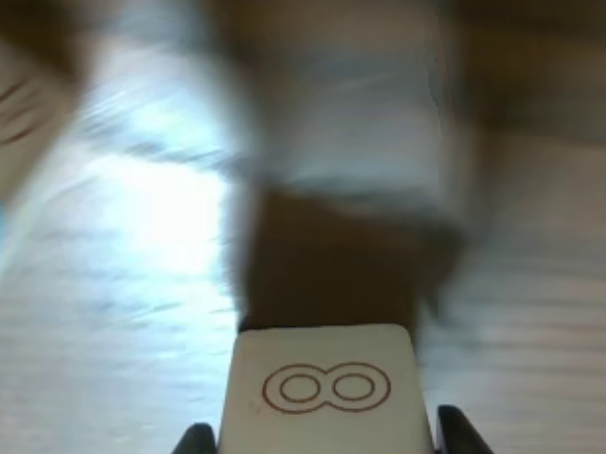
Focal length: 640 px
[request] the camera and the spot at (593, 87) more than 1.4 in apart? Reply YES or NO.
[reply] YES
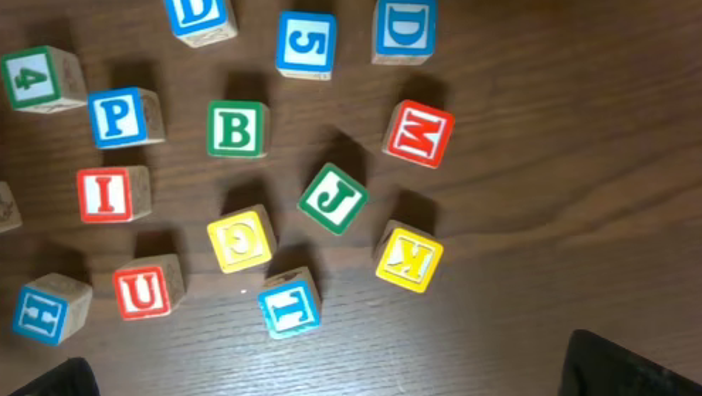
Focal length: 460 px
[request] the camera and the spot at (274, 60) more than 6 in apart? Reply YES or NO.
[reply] YES
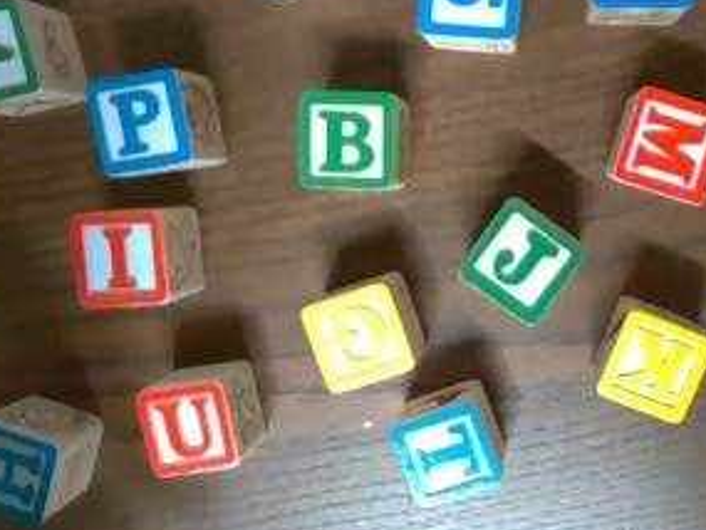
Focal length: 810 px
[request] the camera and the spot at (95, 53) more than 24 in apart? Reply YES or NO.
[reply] NO
